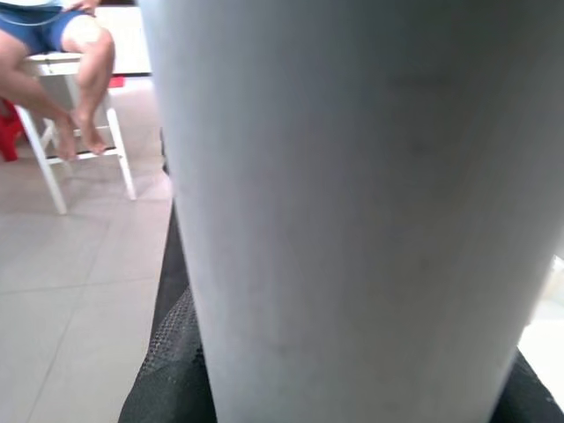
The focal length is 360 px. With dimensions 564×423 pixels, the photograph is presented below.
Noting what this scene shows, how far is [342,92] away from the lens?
0.133ft

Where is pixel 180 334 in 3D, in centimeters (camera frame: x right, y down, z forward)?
(-1.9, 2.4, 6.6)

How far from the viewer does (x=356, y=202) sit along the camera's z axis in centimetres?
4.5

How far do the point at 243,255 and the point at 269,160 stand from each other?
1.5 centimetres

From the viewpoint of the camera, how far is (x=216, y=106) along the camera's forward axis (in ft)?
0.149

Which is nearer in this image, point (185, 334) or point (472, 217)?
point (472, 217)

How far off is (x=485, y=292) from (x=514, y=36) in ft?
0.110

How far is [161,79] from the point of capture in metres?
0.050

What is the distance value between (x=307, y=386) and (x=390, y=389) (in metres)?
0.014

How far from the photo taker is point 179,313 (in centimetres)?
7.0

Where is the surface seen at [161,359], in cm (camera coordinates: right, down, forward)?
(-2.1, 2.7, 6.3)

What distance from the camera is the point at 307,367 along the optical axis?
5.9cm

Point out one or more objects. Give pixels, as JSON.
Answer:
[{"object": "seated person", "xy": [62, 54]}]

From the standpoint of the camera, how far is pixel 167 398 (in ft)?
0.197

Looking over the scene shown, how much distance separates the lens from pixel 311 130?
0.043 meters

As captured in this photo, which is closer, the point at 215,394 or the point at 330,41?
the point at 330,41

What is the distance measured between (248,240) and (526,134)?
3.7 cm
